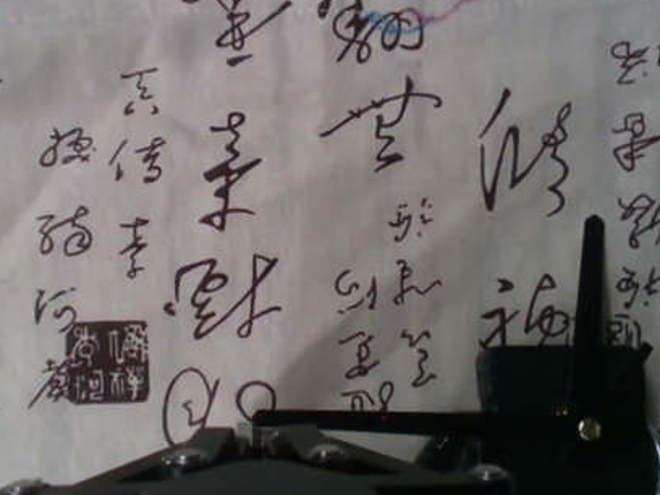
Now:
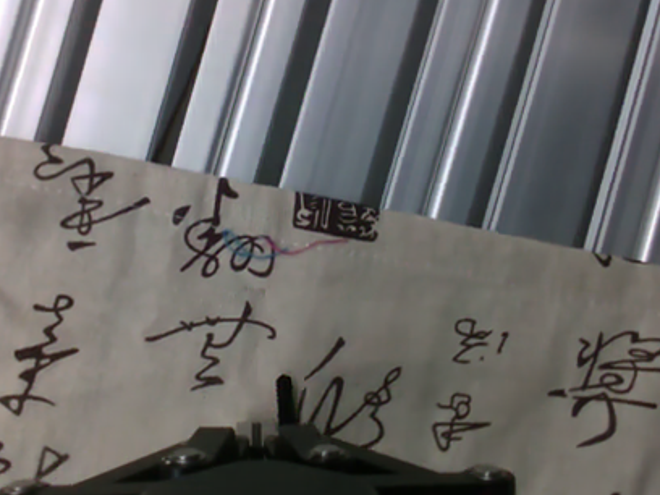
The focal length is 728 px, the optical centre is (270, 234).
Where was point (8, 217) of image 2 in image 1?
[169, 45]
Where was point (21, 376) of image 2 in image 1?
[216, 194]
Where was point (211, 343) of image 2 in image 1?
[382, 124]
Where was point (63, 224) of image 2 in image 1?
[218, 43]
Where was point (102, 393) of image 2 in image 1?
[294, 194]
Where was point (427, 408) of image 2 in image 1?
[604, 135]
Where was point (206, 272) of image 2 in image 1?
[361, 58]
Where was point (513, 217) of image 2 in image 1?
out of view
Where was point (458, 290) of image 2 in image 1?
[606, 15]
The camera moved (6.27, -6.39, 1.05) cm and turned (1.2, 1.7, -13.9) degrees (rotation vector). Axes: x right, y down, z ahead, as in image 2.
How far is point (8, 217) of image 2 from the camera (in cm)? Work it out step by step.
In image 1: (169, 45)
Lens distortion: small
With the camera's turn undone = (169, 45) rotated by (-1.2, -1.7, 13.9) degrees = (194, 39)
Parallax in x = 194 − 8 = 186 px
Pixels from centre = 194 − 270 = -76 px
Depth = (focal length × move right − pixels from centre × move ahead) / parallax = (728 × 6.27 − (-76) × 1.05) / 186 = (4564.56 − (-79.8)) / 186 = 4644.36 / 186 = 25.0 cm
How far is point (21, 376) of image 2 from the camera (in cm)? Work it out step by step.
In image 1: (216, 194)
Lens distortion: small
With the camera's turn undone = (216, 194) rotated by (-1.2, -1.7, 13.9) degrees = (204, 195)
Parallax in x = 204 − 21 = 183 px
Pixels from centre = 204 − 270 = -66 px
Depth = (focal length × move right − pixels from centre × move ahead) / parallax = (728 × 6.27 − (-66) × 1.05) / 183 = (4564.56 − (-69.3)) / 183 = 4633.86 / 183 = 25.3 cm
